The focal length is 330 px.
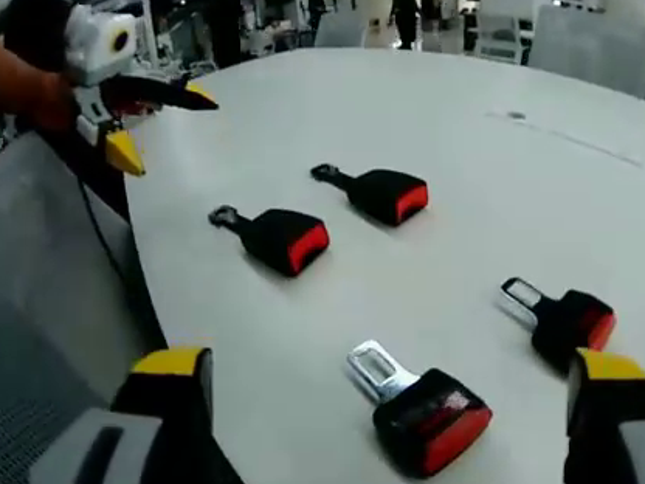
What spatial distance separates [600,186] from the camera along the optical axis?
0.944 ft

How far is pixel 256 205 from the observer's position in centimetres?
36.6

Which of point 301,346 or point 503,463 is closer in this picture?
point 503,463

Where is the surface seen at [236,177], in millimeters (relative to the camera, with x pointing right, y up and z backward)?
(-120, 85, -434)

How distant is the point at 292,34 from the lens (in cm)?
480.1

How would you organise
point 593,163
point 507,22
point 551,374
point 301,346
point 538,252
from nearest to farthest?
point 551,374 → point 301,346 → point 538,252 → point 593,163 → point 507,22

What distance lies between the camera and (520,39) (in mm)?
2132

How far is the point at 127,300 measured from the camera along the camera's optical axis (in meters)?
0.29

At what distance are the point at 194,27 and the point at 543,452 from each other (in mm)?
6937

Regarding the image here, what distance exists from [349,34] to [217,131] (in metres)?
1.26

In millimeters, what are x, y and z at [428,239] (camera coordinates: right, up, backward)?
(92, 1, -276)

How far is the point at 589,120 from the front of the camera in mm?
451

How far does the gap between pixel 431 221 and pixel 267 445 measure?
0.24 m

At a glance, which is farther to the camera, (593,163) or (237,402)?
(593,163)

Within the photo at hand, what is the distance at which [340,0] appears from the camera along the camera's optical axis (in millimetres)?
5168

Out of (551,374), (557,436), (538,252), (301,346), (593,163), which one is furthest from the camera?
(593,163)

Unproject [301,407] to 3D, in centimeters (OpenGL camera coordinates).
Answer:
(-1.6, -10.0, -18.1)

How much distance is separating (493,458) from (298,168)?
382mm

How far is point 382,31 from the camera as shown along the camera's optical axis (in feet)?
17.55

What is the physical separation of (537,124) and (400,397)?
1.712 ft

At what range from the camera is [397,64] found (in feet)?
3.15

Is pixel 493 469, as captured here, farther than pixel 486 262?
No

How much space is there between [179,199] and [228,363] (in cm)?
27.7
